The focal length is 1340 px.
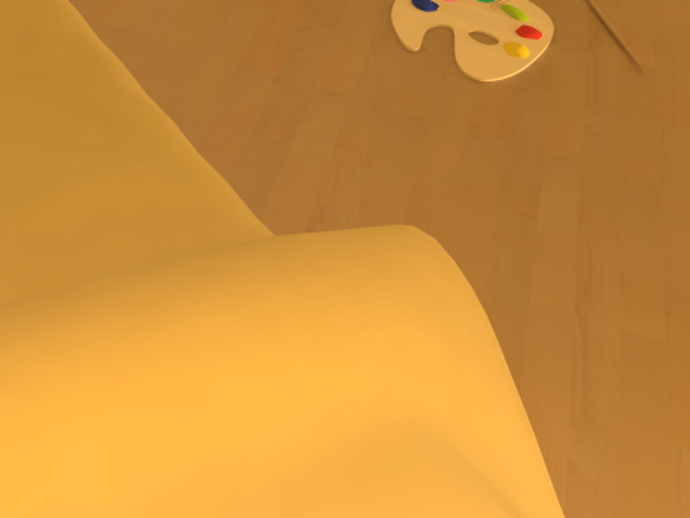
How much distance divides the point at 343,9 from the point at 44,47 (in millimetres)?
1165

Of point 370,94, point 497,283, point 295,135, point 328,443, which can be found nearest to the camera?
point 328,443

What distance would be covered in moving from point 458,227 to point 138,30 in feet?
2.12

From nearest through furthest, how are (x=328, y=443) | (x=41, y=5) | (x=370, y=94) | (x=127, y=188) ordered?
(x=328, y=443), (x=127, y=188), (x=41, y=5), (x=370, y=94)

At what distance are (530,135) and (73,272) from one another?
50.1 inches

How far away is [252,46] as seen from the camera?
7.32 feet

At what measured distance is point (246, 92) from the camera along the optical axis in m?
2.12

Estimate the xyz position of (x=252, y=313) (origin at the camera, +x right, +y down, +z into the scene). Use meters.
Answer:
(-0.07, 0.04, 0.99)

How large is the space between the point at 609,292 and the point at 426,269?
0.86 m

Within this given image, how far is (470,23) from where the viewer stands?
246 centimetres

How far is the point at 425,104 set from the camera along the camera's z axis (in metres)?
2.21

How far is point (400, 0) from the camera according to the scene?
2467mm

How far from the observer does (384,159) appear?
6.75ft

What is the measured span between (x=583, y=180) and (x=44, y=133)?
45.0 inches

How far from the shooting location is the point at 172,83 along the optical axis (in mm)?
2090

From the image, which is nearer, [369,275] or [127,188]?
[369,275]

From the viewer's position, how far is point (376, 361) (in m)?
1.03

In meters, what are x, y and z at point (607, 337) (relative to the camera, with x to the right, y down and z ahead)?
(0.36, 0.11, 1.84)

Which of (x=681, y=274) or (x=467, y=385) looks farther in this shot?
(x=681, y=274)

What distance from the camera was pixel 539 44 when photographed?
2.45m

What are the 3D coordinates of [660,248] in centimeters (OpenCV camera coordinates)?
(48, -2, 204)

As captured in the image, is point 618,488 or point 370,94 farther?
point 370,94

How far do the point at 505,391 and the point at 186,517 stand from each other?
0.32 metres
